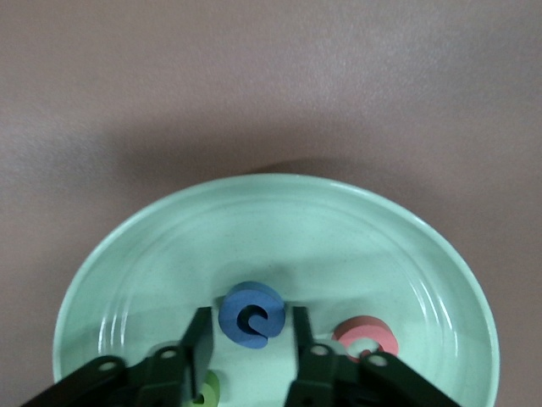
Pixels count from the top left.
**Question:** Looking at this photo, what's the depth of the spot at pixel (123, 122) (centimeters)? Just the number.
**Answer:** 14.4

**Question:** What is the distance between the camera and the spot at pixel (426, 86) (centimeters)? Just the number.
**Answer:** 13.6

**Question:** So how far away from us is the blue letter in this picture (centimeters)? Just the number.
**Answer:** 15.1

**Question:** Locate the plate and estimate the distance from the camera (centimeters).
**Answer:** (279, 228), 15.0 cm

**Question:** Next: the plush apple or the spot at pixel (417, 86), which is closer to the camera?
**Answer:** not found

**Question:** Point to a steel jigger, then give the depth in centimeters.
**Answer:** no steel jigger in view

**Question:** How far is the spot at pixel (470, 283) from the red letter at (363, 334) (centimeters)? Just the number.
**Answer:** 5.4

